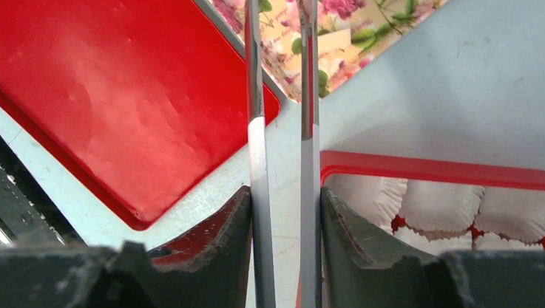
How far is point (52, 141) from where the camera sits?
0.322m

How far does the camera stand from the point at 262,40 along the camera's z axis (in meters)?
0.289

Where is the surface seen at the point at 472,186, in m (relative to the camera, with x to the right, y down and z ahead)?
(0.195, 0.032, 0.299)

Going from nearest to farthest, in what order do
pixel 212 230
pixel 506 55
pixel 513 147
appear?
1. pixel 212 230
2. pixel 506 55
3. pixel 513 147

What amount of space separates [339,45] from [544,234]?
0.282m

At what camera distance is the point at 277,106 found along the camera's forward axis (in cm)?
29.9

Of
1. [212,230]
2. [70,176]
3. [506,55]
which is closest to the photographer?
[212,230]

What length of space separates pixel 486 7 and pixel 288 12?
17.9 cm

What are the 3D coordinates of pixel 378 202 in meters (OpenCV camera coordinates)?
(0.106, 0.048, 0.314)

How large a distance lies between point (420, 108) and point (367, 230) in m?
0.249

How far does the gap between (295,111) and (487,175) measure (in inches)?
7.13

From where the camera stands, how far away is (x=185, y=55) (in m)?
0.295

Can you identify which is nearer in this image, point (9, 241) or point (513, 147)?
point (513, 147)

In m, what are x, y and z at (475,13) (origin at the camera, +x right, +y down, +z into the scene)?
(0.184, -0.127, 0.277)

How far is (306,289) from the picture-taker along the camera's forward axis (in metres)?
0.118

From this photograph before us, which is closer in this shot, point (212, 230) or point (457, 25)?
point (212, 230)

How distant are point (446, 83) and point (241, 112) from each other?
0.645 ft

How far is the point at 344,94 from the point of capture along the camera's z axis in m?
0.300

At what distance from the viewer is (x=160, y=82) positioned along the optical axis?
0.303 m

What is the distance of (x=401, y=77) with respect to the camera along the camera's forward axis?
29.4cm

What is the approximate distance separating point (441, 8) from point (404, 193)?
0.172 meters

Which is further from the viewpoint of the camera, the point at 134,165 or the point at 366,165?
the point at 134,165

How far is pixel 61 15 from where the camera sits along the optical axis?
0.292 meters
